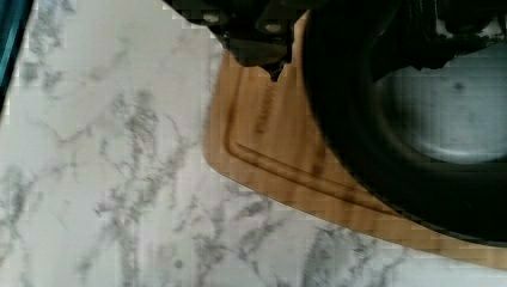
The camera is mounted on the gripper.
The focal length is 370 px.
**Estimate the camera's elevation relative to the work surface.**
25.6 cm

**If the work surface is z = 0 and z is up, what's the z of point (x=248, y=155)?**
1.9 cm

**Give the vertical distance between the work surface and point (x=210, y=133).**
2.0 cm

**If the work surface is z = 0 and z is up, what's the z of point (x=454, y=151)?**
1.5 cm

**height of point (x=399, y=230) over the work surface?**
1.8 cm

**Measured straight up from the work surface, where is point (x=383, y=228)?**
1.8 cm

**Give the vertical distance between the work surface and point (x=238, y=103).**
1.9 cm

